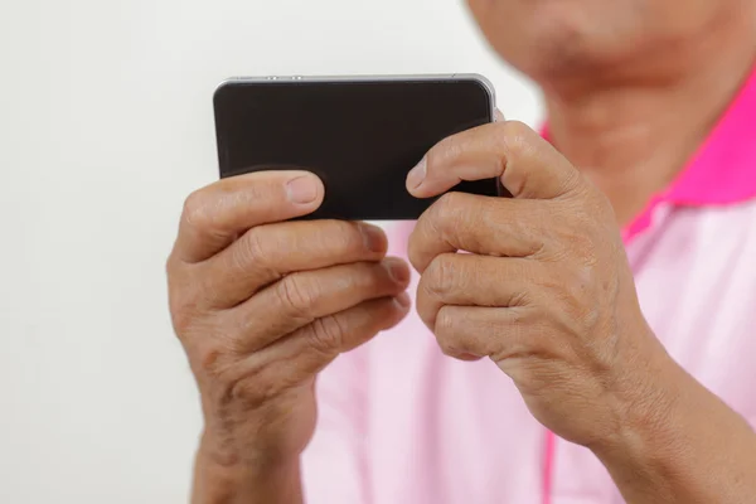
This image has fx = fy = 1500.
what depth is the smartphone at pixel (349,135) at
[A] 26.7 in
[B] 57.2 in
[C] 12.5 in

A

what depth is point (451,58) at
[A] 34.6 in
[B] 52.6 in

A

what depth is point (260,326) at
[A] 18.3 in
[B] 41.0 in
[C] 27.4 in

C

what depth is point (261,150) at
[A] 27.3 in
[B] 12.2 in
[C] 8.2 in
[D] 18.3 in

A

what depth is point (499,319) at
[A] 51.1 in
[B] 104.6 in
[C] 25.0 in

C

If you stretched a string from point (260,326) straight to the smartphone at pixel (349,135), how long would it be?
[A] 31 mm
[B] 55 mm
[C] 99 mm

C

